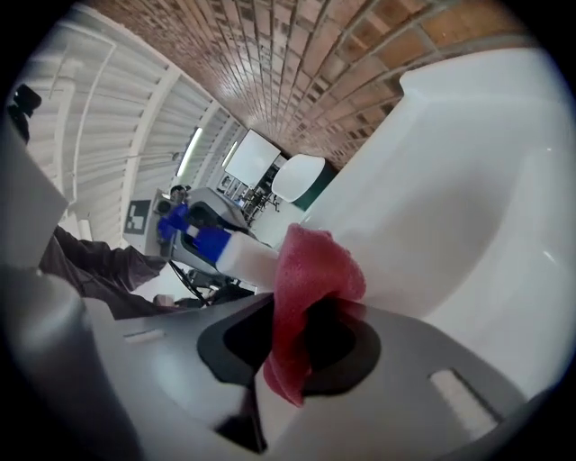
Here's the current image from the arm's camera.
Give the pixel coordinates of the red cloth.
column 305, row 275
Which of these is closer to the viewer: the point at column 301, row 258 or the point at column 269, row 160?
The point at column 301, row 258
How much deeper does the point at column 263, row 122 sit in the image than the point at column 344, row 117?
1.114 m
